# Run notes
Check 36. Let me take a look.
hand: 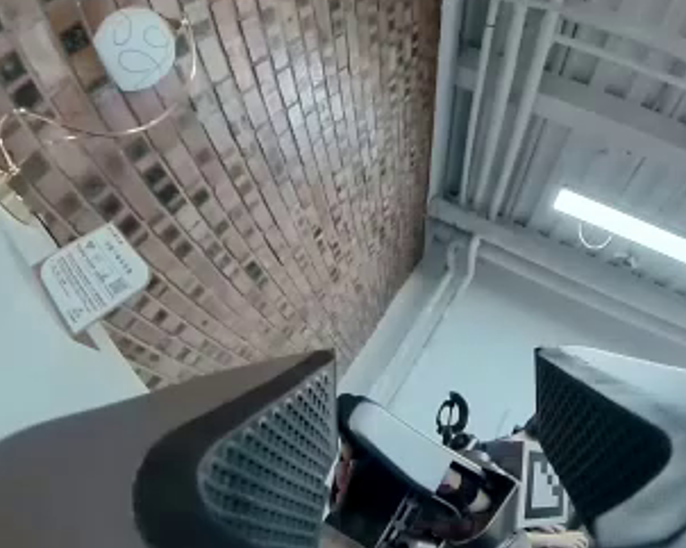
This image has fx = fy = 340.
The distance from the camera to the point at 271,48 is 790 mm.
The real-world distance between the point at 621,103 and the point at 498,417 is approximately 2533 mm.
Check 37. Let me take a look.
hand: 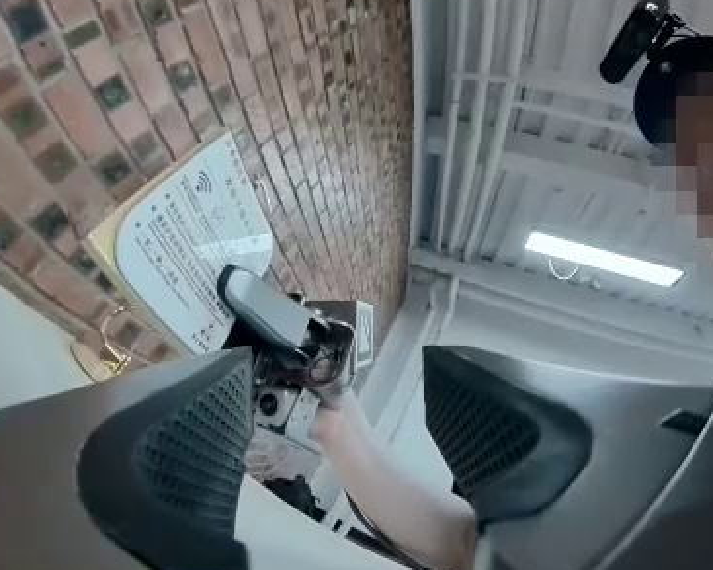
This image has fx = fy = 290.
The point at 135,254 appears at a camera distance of 124 mm.
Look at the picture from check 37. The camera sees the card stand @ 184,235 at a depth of 149 mm.
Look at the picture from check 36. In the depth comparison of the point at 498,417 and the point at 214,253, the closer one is the point at 214,253.
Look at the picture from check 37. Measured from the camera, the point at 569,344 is 2905 mm away.
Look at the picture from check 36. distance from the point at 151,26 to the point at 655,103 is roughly 2399 mm
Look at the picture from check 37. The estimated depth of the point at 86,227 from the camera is 343 mm.
